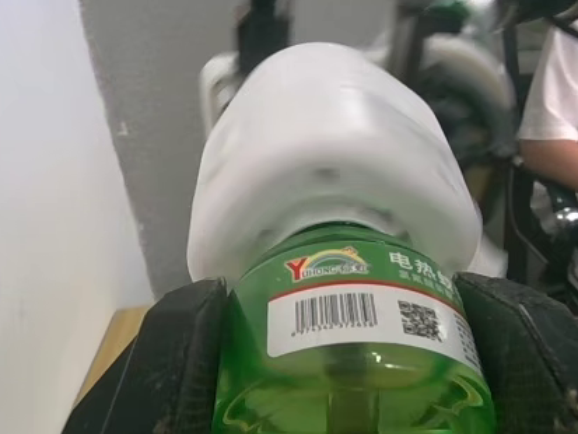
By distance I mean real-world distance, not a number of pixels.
Length of the straight line joining the spot at pixel (417, 221) and the spot at pixel (102, 115)? roughly 0.659 m
Tell me how far into the scene the spot at pixel (423, 118) sits, measured from the camera. roughly 0.117 m
Work out whether the spot at pixel (300, 329) or the spot at pixel (417, 221) is the more distant one. the spot at pixel (417, 221)
If you stretched a string from the spot at pixel (140, 367) straight to the spot at pixel (423, 118), how long would it be? roughly 0.079 m
depth of the spot at pixel (102, 115) roughly 0.694 m
Distance of the spot at pixel (240, 104) from the lens? roughly 0.117 m
